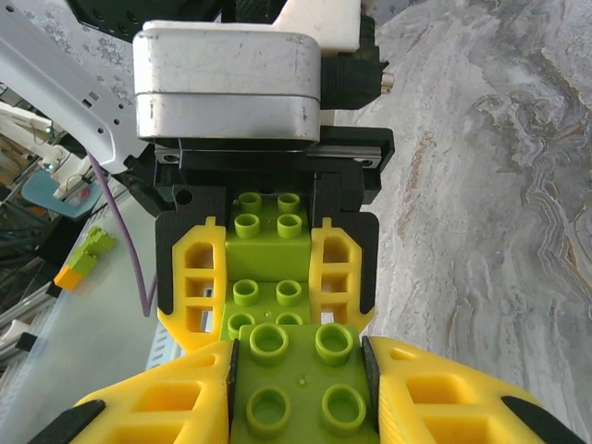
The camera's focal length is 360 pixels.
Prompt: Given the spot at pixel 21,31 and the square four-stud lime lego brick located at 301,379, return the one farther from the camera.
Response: The spot at pixel 21,31.

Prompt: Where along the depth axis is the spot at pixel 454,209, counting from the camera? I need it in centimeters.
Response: About 28.3 centimetres.

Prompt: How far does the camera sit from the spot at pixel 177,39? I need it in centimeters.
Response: About 7.4 centimetres.

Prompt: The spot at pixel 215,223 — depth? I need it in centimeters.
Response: About 13.3 centimetres.

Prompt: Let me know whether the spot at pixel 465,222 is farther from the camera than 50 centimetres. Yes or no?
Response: No.

